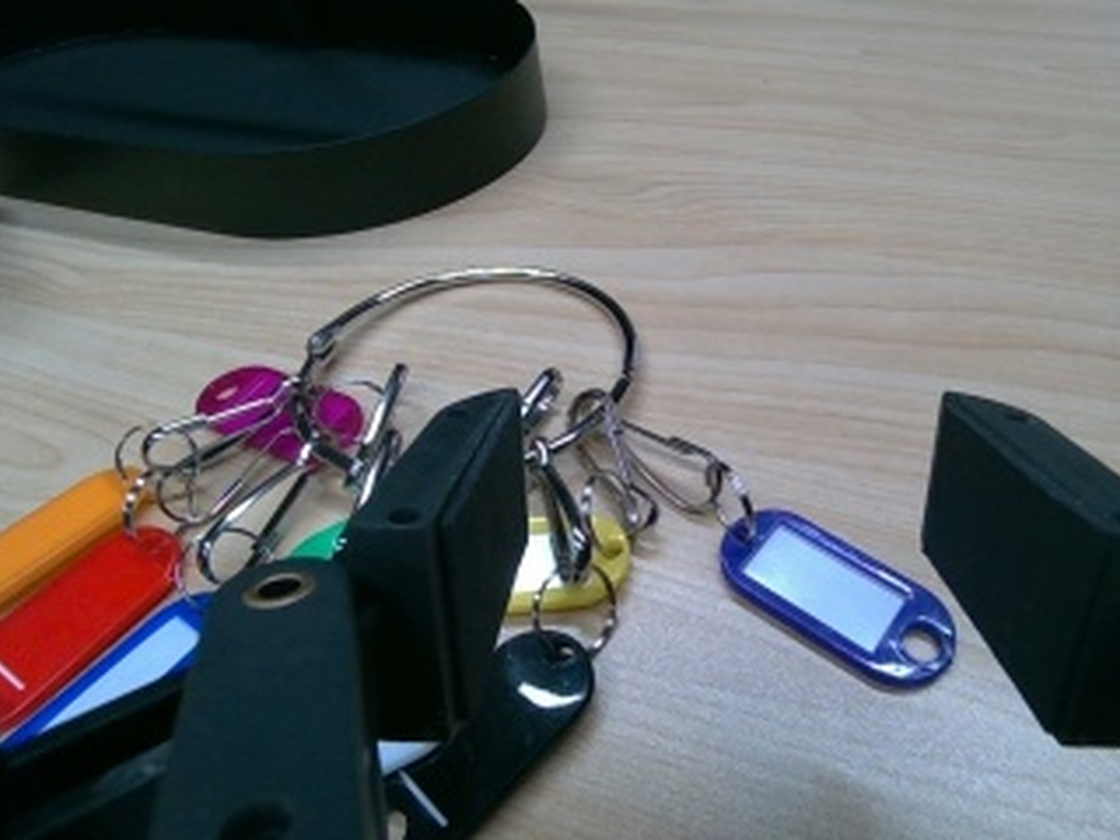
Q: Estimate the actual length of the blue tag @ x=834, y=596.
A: Around 0.048 m.
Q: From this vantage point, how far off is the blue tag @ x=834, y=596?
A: Around 0.144 m.
